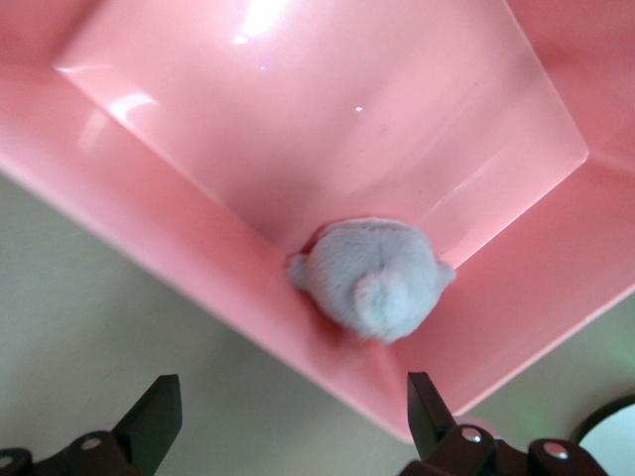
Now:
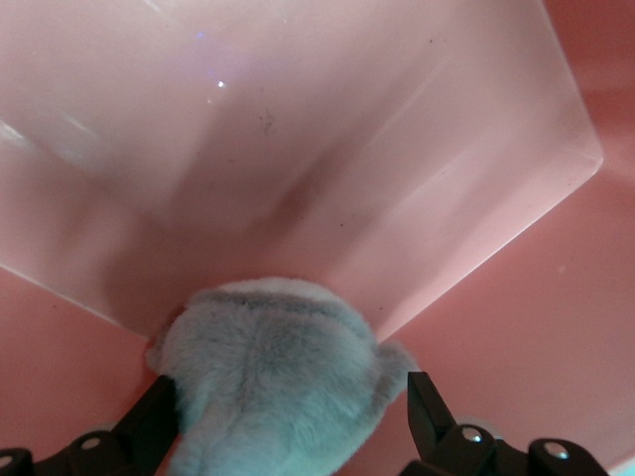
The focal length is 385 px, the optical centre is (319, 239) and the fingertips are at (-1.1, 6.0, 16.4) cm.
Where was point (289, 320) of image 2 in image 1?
[396, 233]
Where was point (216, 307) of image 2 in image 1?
[350, 230]
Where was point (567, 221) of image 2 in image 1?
[566, 193]
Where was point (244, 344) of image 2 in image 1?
[376, 244]
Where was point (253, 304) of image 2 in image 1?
[371, 227]
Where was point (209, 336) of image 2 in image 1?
[353, 242]
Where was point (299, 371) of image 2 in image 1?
[408, 256]
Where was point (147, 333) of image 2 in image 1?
[288, 259]
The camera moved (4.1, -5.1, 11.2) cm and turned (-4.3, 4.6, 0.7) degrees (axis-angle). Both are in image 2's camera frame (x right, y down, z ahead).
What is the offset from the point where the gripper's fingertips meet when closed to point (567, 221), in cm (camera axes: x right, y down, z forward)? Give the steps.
In image 1: (566, 193)
Lens distortion: small
Corrected for the turn = (566, 193) rotated by (4.3, -4.6, -0.7) degrees = (526, 163)
Parallax in y = 163 - 221 = -58 px
Pixels from centre = 163 - 239 = -76 px
Depth = (focal length * move down - pixels from centre * move ahead) / parallax = (385 * (-5.1) - (-76) * 11.2) / (-58) = (-1963.5 - (-851.2)) / (-58) = -1112.3 / (-58) = 19.2 cm
Right of the camera = (x - centre x) * depth / focal length = (567 - 319) * 19.2 / 385 = 12.4 cm
Down from the camera = (y - centre y) * depth / focal length = (221 - 239) * 19.2 / 385 = -0.9 cm
Offset = (right, down, depth) - fingertips = (12.4, -0.9, 19.2) - (-1.1, 6.0, 16.4) = (13.5, -6.9, 2.8) cm
Between the fingers? no
